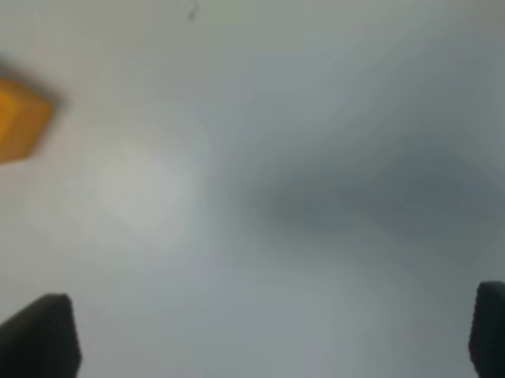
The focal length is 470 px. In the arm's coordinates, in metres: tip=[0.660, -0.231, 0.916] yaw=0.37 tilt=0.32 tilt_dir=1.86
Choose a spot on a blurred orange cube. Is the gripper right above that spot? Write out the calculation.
Blurred orange cube: pixel (20, 118)
Spot straight below the gripper: (250, 224)
Gap right in the picture: about -0.123 m
Gap up in the picture: about 0.059 m
Picture right, in the arm's axes = (cos(yaw), sin(yaw)) = (cos(0.37), sin(0.37)) = (0.932, 0.362)
Picture up, in the arm's axes = (-sin(yaw), cos(yaw)) = (-0.362, 0.932)
Move = gap right * picture right + gap up * picture up = -0.123 * (0.932, 0.362) + 0.059 * (-0.362, 0.932) = (-0.136, 0.010) m
Target = tip + move = (0.660, -0.231) + (-0.136, 0.010) = (0.524, -0.221) m
Distance to move = sqrt((-0.136)^2 + 0.010^2) = 0.136 m
Lined up (within 0.02 m)? 0.136 >= 0.02, so no
